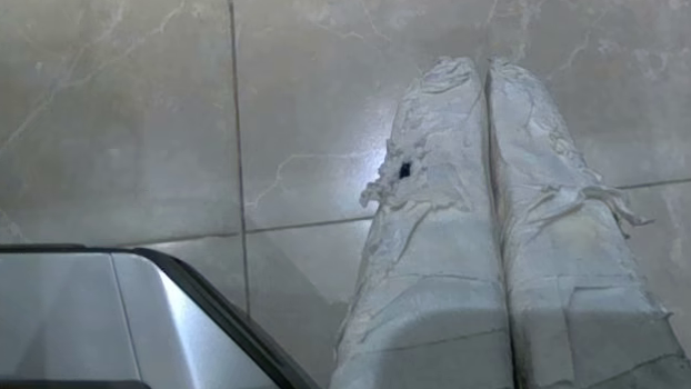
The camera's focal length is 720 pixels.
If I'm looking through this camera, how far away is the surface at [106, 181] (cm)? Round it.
Around 81 centimetres
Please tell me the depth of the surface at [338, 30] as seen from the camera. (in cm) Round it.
Around 80 centimetres
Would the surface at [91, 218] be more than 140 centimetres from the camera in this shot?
No
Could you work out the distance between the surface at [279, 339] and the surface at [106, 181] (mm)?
Around 256 millimetres
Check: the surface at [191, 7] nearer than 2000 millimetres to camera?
Yes
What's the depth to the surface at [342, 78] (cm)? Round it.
Around 79 centimetres
